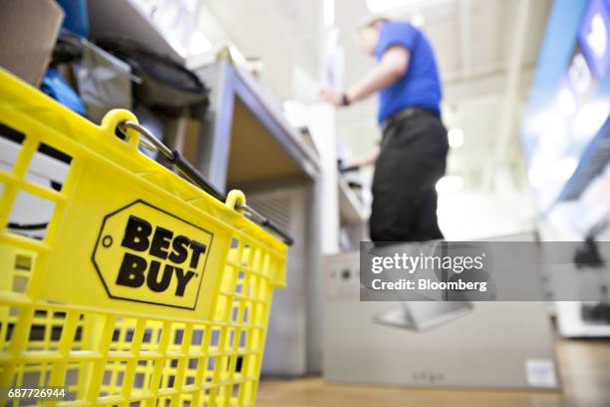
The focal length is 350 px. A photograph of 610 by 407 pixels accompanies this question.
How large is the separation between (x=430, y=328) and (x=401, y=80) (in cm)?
89

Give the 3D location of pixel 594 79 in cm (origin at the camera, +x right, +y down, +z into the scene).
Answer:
(179, -77, 217)

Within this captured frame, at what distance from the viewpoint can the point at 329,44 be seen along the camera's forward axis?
2.14 m

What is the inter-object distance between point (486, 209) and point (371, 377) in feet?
20.9

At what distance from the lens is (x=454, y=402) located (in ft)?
2.86

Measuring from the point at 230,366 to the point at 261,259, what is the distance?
0.49 feet

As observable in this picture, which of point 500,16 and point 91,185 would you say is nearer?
point 91,185

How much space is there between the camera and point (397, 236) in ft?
3.53

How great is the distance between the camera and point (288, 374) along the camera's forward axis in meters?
1.46

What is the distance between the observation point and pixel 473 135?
557 cm

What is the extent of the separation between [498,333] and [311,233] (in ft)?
2.77

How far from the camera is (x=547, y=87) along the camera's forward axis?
10.1 feet

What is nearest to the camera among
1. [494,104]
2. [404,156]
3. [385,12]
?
[404,156]

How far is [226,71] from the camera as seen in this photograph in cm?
101

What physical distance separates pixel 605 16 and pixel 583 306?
8.20 feet

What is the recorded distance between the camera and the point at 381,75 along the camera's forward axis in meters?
1.24

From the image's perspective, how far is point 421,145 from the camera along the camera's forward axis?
3.78ft

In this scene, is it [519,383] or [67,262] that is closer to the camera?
[67,262]

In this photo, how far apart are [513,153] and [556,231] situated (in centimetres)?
289

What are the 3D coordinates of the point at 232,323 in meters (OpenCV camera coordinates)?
(-0.09, 0.15, 0.45)

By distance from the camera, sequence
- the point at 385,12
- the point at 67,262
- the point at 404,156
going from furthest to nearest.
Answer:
the point at 385,12 > the point at 404,156 > the point at 67,262

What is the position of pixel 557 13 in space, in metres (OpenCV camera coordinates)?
(1.89, -1.42, 2.62)

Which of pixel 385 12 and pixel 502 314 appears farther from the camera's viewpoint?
pixel 385 12
